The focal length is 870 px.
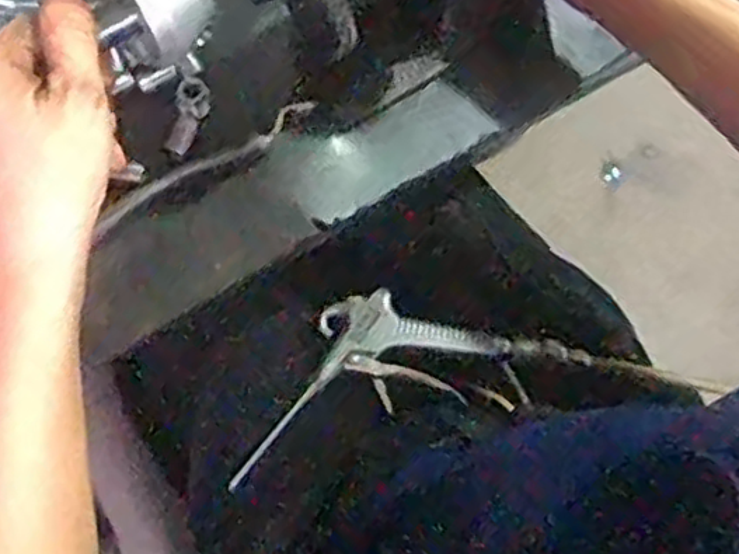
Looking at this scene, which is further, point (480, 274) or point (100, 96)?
point (480, 274)

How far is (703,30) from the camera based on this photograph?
48.9 cm

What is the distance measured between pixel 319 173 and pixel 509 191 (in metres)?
0.788

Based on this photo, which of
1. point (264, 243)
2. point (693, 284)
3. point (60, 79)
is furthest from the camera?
point (693, 284)

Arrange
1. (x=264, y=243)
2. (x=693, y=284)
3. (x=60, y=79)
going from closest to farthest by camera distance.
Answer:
(x=60, y=79) → (x=264, y=243) → (x=693, y=284)

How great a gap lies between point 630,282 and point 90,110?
1006mm

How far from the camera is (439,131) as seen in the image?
0.527 m

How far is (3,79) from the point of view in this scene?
306mm

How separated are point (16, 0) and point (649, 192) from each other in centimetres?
92.3

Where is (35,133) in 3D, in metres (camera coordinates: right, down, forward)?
(-0.122, -0.053, 0.305)

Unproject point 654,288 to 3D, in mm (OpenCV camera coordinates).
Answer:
(370, 14, 1193)

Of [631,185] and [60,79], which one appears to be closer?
[60,79]

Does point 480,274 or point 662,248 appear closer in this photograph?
point 480,274

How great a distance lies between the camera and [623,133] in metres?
1.213

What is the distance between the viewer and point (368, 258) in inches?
24.58

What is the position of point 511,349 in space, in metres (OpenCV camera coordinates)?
(0.094, 0.049, 0.601)

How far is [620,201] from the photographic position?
1227mm

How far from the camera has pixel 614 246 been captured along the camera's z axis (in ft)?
4.026

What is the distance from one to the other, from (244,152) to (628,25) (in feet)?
0.748

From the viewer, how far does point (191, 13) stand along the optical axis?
1.096ft

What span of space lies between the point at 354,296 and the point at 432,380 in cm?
8.0

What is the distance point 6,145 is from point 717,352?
40.14 inches

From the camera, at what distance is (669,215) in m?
1.197
